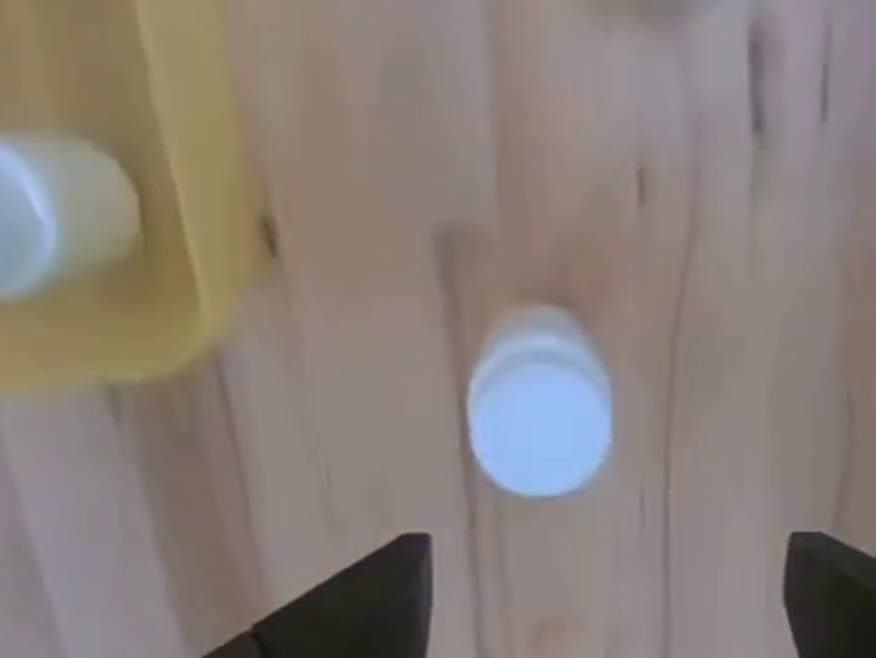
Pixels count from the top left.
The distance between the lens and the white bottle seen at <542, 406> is 19cm.
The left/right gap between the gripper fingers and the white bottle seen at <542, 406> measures 1cm left.
